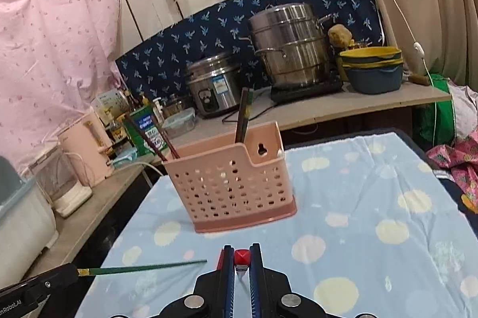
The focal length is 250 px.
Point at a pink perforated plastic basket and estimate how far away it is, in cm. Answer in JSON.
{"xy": [230, 186], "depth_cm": 37.6}
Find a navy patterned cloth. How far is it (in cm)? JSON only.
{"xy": [152, 69], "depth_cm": 120.5}
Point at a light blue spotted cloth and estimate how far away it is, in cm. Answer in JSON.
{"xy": [378, 240], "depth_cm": 29.1}
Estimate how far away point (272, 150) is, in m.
0.402
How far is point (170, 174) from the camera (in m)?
0.383
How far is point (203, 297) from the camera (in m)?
0.084
